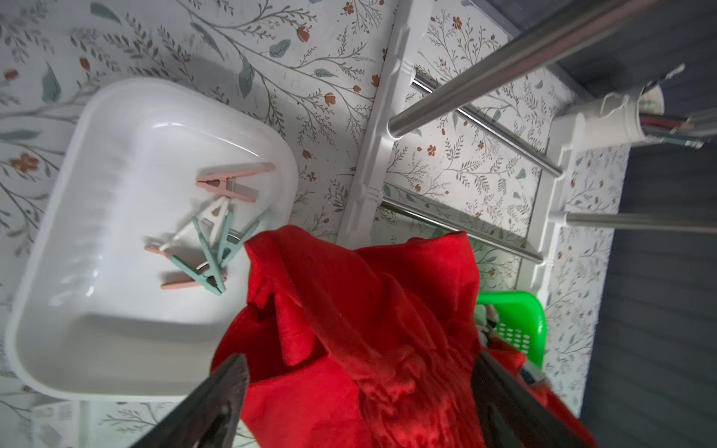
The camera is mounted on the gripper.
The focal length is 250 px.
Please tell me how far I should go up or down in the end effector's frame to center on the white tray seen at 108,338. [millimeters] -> For the arm to point straight at the white tray seen at 108,338, its up/down shift in the tool frame is 111 mm down.
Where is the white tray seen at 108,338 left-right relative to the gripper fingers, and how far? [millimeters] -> Estimate: 238 mm to the left.
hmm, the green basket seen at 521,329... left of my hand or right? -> My answer: right.
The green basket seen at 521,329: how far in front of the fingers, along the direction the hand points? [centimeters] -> 21.4 cm forward.
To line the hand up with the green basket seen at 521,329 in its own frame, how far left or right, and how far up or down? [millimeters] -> Go 251 mm to the right and 222 mm down.
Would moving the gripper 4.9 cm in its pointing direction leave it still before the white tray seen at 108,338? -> yes
